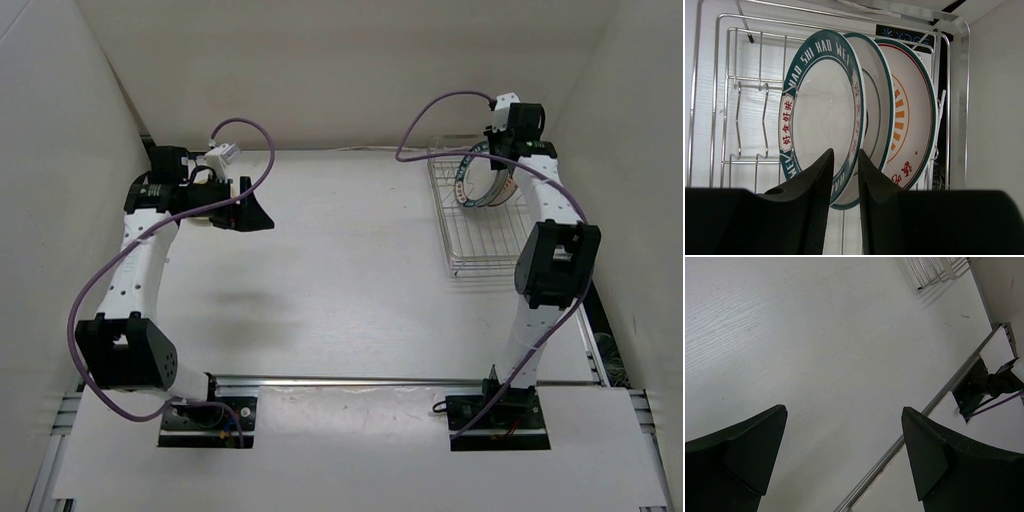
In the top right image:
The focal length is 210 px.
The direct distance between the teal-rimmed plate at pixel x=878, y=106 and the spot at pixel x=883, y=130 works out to 21 mm.
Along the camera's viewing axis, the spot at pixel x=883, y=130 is 164 mm out.
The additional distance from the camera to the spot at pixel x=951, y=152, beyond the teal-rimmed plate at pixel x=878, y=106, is 223 mm.
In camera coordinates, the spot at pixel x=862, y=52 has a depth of 186 mm.
